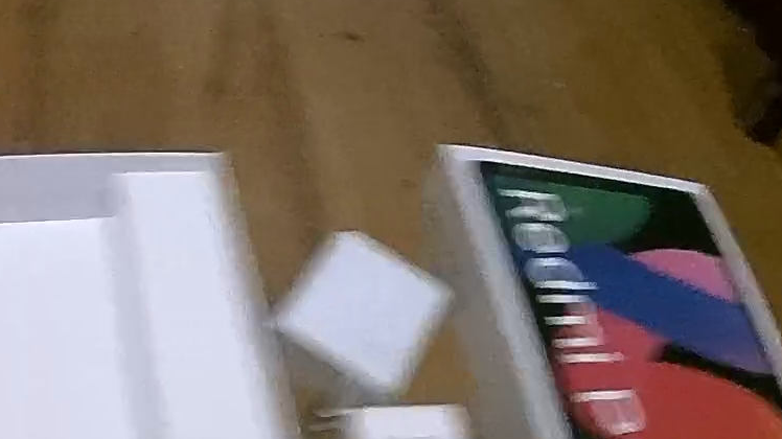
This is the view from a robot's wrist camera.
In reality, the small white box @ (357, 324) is 55 mm wide.
